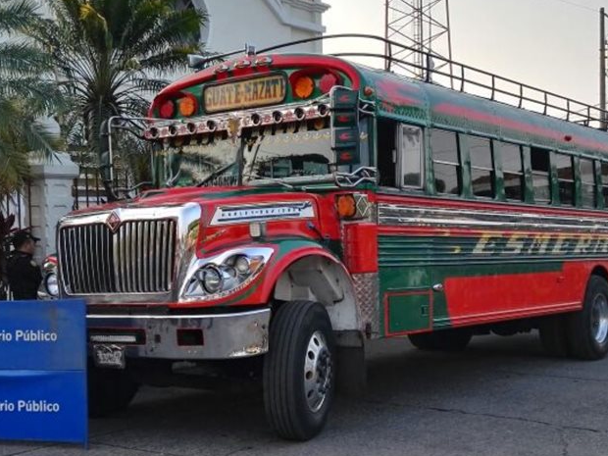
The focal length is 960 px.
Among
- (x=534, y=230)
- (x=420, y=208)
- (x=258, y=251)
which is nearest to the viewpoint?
(x=258, y=251)

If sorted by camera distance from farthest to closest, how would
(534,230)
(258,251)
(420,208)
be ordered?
(534,230)
(420,208)
(258,251)

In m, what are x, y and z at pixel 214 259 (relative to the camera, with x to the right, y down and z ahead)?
(-0.64, 0.23, 6.89)

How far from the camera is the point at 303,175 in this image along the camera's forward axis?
8.07 meters

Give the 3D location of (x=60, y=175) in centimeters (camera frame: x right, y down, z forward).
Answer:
(-273, -59, 1069)

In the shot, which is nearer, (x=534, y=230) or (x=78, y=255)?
(x=78, y=255)

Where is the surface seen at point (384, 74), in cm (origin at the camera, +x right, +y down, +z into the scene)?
(72, -138, 869)

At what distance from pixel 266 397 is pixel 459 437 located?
1.63 meters

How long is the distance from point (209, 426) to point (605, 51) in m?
32.2

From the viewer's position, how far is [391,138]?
27.7 ft

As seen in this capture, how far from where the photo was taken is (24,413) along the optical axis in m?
7.12

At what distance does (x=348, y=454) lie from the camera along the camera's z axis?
6922mm

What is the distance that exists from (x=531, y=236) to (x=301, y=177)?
12.1 feet

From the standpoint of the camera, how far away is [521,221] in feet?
34.4

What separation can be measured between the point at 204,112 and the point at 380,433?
326 cm

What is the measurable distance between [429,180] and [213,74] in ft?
7.23

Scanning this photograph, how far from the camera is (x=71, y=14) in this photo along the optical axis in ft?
47.6

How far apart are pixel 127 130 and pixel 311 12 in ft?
64.6

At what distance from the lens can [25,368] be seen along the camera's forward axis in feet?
23.4

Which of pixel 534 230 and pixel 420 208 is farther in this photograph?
pixel 534 230

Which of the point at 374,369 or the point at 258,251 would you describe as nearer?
the point at 258,251

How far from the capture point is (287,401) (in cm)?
693

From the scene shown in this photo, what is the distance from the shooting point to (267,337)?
6.90 metres
